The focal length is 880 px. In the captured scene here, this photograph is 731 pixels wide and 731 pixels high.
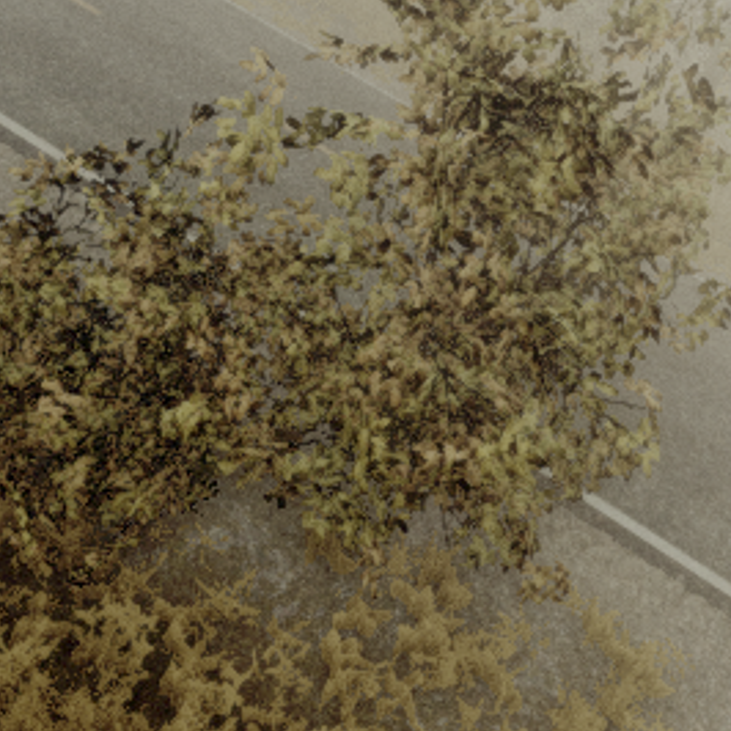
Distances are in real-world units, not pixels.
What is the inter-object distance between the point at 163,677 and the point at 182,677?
161mm

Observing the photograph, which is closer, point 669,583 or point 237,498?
point 237,498

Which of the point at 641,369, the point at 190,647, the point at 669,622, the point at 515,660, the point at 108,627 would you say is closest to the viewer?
the point at 108,627

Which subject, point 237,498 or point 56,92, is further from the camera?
point 56,92

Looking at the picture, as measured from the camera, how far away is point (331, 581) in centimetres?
830

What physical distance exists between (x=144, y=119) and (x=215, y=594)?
7.46m

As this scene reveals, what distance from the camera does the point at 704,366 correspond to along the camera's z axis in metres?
12.9

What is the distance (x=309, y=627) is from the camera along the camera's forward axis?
25.9ft

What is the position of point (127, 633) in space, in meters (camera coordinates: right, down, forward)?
(-1.74, 1.96, 7.13)

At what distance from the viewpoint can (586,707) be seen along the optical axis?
7430mm

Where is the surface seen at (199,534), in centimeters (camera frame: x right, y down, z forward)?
(-142, 144, 821)

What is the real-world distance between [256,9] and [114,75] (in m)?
5.92

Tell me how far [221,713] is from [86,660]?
43.8 inches

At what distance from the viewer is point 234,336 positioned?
18.4 ft

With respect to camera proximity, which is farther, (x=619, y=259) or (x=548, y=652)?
(x=548, y=652)

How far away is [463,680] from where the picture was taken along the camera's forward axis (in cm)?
771

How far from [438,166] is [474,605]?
5.25m

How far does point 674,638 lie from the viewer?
9161 millimetres

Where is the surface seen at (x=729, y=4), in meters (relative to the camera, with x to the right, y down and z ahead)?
(10.21, -10.12, 22.67)

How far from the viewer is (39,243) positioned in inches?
207

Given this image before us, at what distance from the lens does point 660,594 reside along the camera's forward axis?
9.53 meters

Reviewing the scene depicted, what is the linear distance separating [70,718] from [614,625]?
5.17m

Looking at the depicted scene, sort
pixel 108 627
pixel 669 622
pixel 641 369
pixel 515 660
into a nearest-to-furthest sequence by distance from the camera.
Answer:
pixel 108 627, pixel 515 660, pixel 669 622, pixel 641 369
